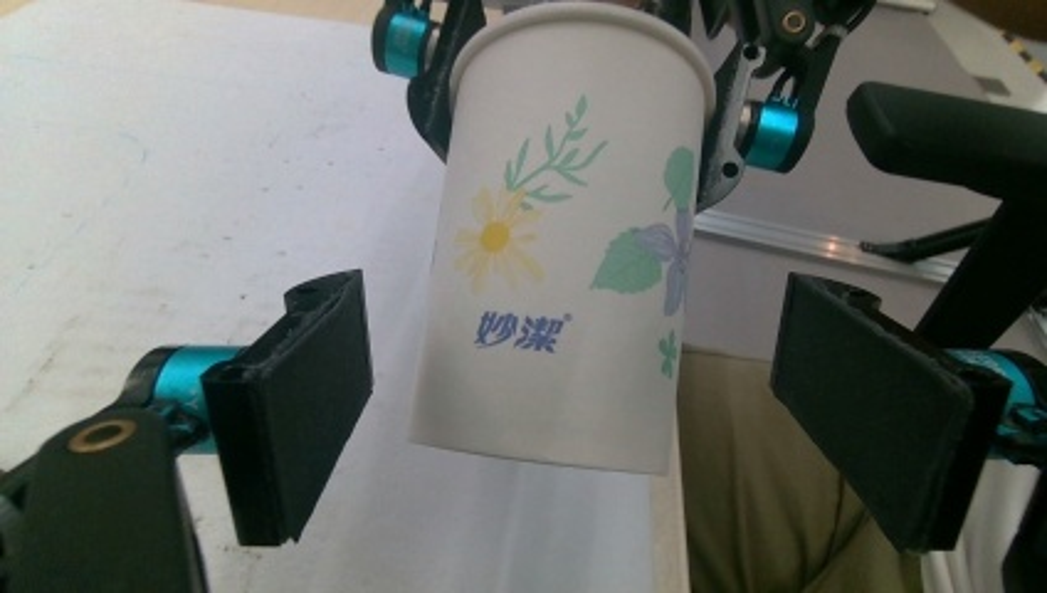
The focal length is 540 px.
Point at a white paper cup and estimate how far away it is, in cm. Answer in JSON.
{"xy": [583, 80], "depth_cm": 10.3}
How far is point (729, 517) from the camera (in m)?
0.321
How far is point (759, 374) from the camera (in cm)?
37.4
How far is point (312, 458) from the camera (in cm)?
8.0
